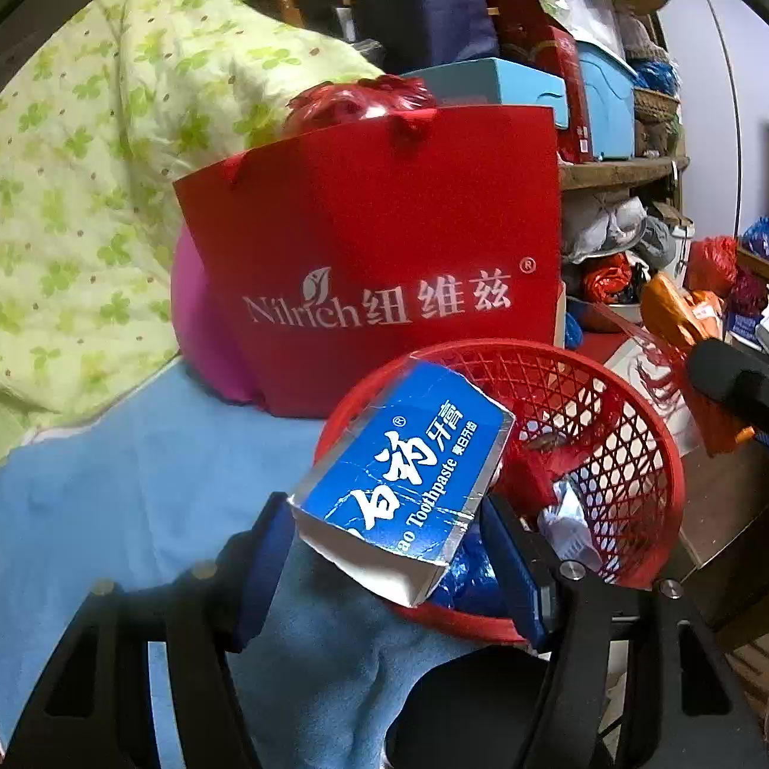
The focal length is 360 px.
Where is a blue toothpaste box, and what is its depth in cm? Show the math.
Pixel: (389, 506)
Opposite edges: (346, 431), (470, 524)
Size in pixels = √((470 - 346)² + (524 - 431)²) = 155 px
Actual size ≈ 5.1 cm
Distance = focal length · actual size / size in pixels = 360 · 5.1 / 155 = 11.8 cm
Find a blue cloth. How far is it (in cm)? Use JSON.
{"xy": [142, 495], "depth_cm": 40.8}
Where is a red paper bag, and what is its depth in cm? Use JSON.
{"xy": [349, 246], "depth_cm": 24.6}
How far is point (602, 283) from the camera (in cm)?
98.4
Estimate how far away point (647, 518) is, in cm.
17.3
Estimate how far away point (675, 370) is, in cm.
9.1
